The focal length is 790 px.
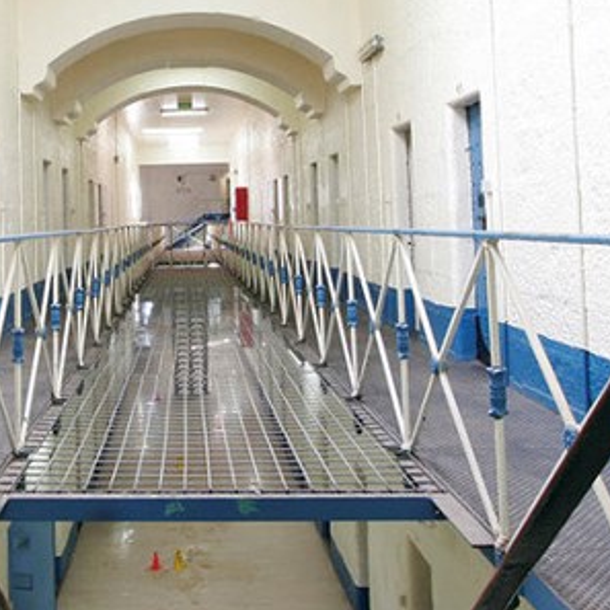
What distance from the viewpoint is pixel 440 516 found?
2.09 m

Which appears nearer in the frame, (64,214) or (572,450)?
(572,450)

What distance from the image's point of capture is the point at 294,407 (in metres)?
3.28

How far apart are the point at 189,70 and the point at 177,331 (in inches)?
217

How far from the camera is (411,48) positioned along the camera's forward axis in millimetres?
4514

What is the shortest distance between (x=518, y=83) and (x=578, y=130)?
0.58 m

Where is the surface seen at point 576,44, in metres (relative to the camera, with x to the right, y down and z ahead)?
(0.90, -0.87, 2.53)

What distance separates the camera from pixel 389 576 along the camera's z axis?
4.07 metres

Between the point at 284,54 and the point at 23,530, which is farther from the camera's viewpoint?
the point at 284,54

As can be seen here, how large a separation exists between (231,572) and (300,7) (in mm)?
3880

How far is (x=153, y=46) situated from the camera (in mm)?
7018

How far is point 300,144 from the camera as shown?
9152 mm

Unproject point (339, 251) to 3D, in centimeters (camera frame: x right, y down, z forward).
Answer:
(31, -46, 679)

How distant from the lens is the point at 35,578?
3.39 meters

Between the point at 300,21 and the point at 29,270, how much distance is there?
3.09 m

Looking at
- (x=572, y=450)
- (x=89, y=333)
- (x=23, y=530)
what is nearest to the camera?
(x=572, y=450)

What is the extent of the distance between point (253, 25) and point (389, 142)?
4.74 ft

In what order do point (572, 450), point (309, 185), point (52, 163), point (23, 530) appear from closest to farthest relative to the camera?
point (572, 450) → point (23, 530) → point (52, 163) → point (309, 185)

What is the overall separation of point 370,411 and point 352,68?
3.39 meters

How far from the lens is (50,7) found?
5545 millimetres

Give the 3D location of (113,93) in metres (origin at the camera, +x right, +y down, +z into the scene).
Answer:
(-1.96, -2.18, 8.22)

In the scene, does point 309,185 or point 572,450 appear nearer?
point 572,450

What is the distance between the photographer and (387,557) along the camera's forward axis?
4.15m
